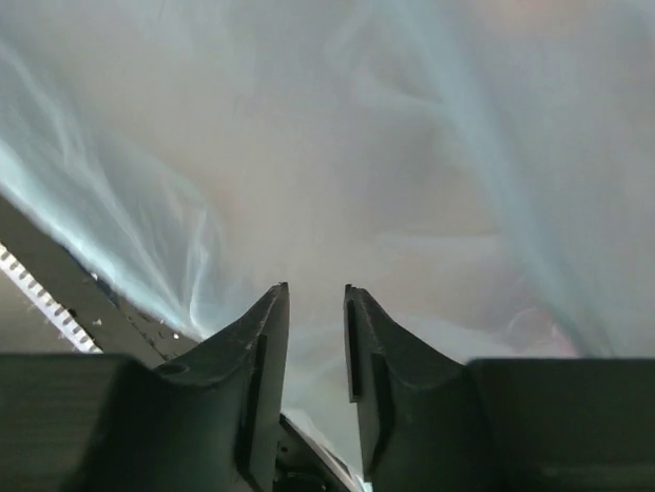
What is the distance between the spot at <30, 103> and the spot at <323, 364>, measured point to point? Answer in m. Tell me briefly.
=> The distance of the spot at <30, 103> from the spot at <323, 364> is about 0.309 m.
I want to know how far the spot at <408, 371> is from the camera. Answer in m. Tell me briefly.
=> The range from the camera to the spot at <408, 371> is 0.072 m.
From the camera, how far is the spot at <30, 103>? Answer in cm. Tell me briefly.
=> The spot at <30, 103> has a depth from the camera of 31.0 cm.
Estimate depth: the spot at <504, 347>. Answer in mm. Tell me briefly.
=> The distance from the camera to the spot at <504, 347> is 322 mm.
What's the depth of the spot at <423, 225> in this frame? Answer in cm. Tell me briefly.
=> The z-distance from the camera to the spot at <423, 225> is 30.5 cm.
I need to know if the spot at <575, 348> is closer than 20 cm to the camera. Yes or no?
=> no
